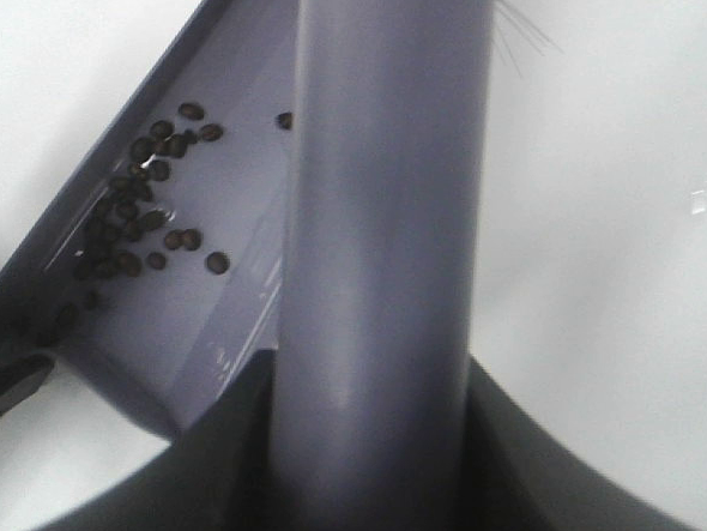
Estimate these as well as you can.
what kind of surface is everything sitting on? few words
a plain white surface

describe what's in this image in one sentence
A grey handle with a few dark bristles showing near its top fills the middle of the view, in front of a grey dustpan holding small dark brown beans on a white surface.

Give me the depth of the brush handle at (381, 210). Give it in metres. Round it.
0.08

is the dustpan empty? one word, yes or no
No

